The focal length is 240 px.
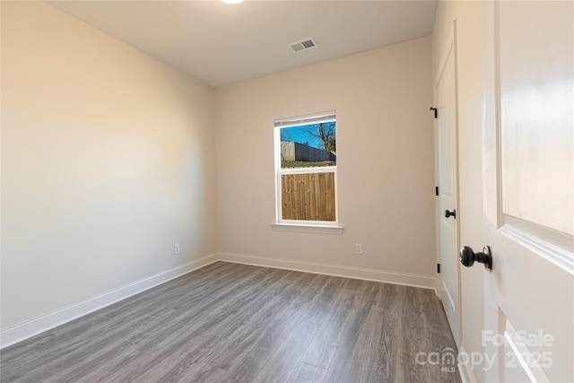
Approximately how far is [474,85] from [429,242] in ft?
6.50

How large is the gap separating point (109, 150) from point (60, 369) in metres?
1.90

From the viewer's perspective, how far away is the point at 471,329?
1331mm

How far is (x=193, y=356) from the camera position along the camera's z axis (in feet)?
5.56

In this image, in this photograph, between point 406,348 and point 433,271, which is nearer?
point 406,348

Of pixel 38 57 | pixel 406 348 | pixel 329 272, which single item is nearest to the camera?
pixel 406 348

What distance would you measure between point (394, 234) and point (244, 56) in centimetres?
283

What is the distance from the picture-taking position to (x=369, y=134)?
9.75 ft

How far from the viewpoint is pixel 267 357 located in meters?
1.67

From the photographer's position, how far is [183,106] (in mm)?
3439

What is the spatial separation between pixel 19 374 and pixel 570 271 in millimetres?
2644

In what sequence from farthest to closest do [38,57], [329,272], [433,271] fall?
[329,272]
[433,271]
[38,57]

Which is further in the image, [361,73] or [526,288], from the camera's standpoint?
[361,73]

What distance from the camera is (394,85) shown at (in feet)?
9.32

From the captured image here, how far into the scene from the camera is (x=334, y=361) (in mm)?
1618

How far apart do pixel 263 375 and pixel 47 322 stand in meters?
1.97

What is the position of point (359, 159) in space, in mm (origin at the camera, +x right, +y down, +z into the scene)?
(895, -400, 3031)

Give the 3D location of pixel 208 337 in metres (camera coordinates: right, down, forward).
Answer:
(-0.61, 1.14, 1.91)

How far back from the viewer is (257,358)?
5.46ft

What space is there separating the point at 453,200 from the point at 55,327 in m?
3.39

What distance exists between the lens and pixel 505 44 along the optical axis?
0.55 meters

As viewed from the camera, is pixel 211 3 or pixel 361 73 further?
pixel 361 73

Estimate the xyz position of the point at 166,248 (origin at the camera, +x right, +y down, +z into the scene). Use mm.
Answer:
(-1555, 728, 3152)
